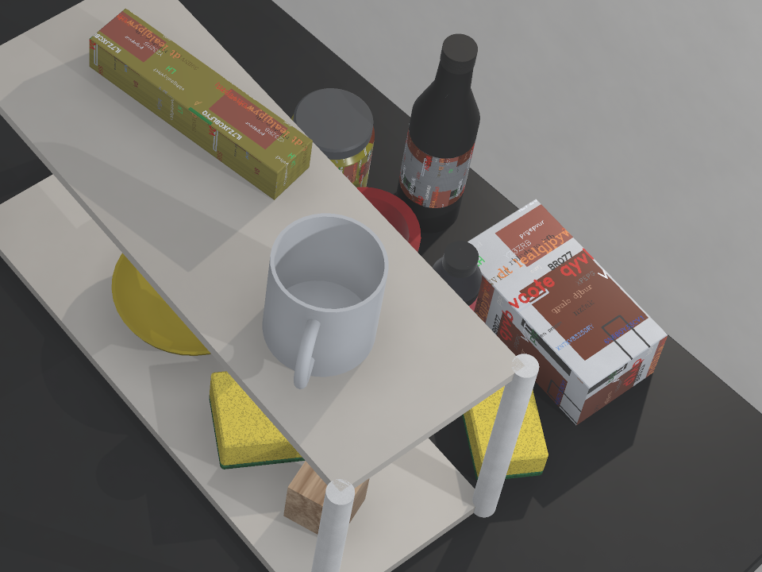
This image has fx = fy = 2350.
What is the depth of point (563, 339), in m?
2.02
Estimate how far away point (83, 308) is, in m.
2.05
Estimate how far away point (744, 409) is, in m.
2.08
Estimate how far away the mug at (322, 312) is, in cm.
177.7
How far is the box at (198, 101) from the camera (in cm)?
191.4
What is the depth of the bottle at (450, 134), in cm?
203.9
